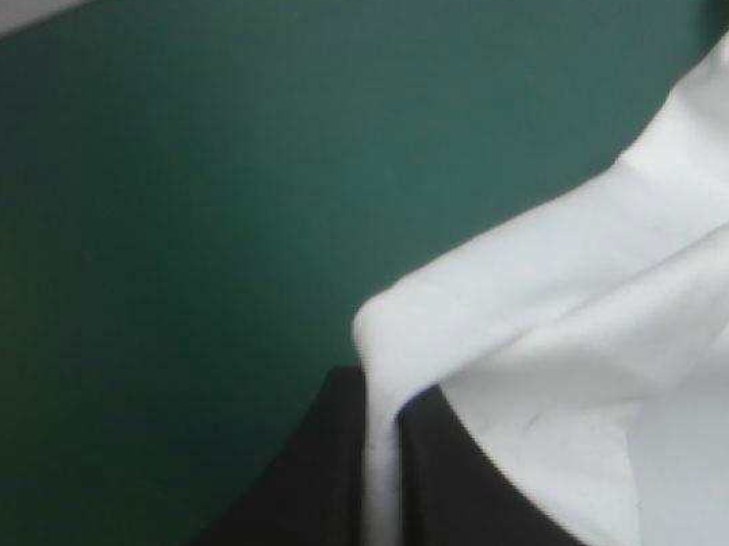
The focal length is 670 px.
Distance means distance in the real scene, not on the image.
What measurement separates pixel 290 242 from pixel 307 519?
24.4 centimetres

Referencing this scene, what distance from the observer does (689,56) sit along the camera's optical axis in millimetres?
316

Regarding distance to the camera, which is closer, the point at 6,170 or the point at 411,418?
the point at 411,418

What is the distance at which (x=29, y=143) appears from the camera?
330 mm

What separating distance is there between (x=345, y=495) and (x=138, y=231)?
0.862ft

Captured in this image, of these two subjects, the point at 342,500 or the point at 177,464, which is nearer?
the point at 342,500

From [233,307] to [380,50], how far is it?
0.145 metres

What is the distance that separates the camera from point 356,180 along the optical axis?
316 millimetres

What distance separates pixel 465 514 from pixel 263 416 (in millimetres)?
232

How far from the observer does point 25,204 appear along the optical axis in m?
0.325

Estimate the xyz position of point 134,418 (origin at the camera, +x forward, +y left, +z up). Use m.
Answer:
(0.299, 0.100, -0.063)

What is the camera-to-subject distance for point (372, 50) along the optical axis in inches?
12.89

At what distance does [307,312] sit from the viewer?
0.306 m

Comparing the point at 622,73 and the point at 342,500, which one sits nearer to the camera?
the point at 342,500

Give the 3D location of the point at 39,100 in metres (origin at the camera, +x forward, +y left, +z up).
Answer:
(0.334, 0.161, 0.086)

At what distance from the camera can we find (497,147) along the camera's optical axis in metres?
0.314

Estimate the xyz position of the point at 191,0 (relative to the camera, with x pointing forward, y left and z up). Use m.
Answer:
(0.339, 0.088, 0.139)

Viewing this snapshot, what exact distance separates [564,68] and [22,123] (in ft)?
0.875

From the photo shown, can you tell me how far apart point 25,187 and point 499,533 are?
1.046 ft

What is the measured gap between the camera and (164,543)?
0.287 metres

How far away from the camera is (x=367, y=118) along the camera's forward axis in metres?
0.321
